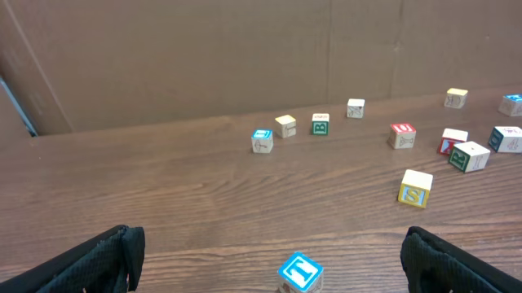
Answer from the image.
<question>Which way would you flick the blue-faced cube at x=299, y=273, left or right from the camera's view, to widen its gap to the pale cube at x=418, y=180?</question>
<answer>left</answer>
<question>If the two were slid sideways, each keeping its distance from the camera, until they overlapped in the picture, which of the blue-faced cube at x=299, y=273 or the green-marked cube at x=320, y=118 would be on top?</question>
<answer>the blue-faced cube</answer>
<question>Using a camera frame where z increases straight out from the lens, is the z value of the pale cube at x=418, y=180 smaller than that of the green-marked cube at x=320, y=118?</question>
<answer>yes</answer>
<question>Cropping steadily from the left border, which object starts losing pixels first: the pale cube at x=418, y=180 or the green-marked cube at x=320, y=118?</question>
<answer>the green-marked cube</answer>
